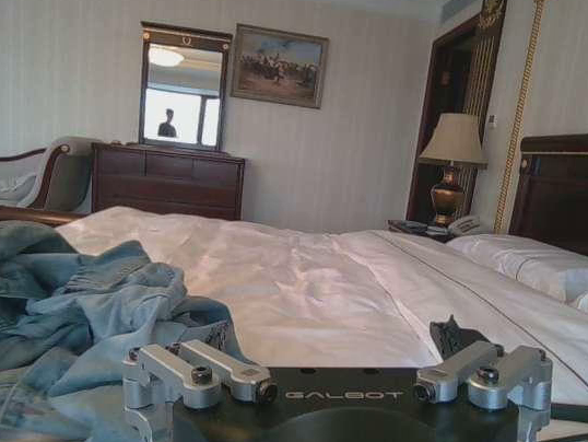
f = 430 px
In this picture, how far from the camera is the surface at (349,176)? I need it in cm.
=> 403 centimetres
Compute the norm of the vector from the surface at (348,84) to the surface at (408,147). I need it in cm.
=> 81 centimetres
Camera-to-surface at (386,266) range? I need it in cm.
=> 128 centimetres
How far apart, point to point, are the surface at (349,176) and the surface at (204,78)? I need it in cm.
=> 155 centimetres
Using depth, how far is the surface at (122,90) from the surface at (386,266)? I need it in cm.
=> 325 centimetres
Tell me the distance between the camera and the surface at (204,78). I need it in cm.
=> 374 centimetres
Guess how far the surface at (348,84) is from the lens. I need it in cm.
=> 390 centimetres
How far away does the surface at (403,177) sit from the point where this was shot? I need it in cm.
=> 408 centimetres
